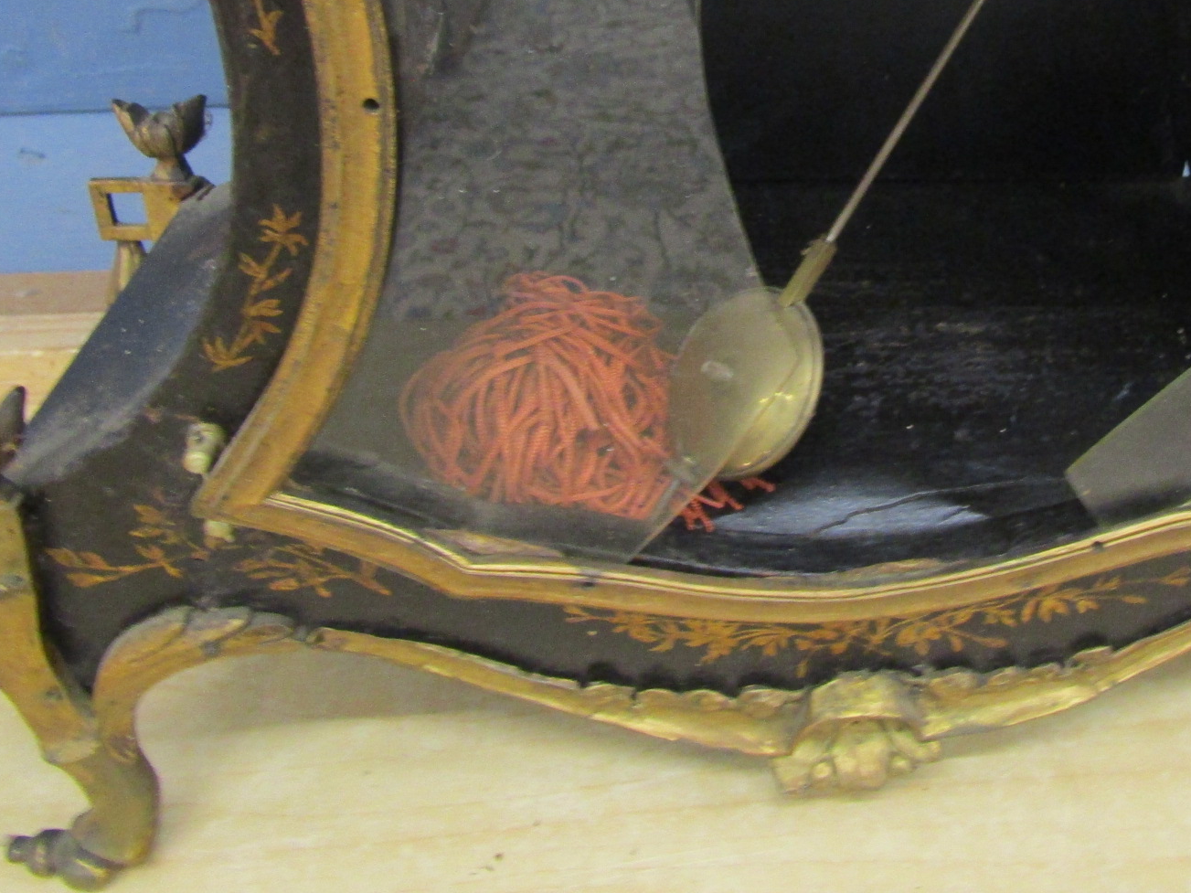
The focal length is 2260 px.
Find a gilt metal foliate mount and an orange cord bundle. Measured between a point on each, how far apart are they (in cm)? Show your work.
Gilt metal foliate mount: pixel (153, 186), depth ≈ 48.3 cm
Orange cord bundle: pixel (550, 401), depth ≈ 40.0 cm
Offset in the image plane ≈ 10.4 cm
Depth offset = 48.3 - 40.0 = 8.3 cm
Straight-line distance = sqrt(offset in the image plane^2 + depth offset^2) = sqrt(10.4^2 + 8.3^2) = 13.3 cm
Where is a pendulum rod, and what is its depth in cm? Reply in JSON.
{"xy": [902, 124], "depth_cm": 45.1}
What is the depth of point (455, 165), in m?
0.375
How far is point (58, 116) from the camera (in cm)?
59.4
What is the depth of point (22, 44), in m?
0.581
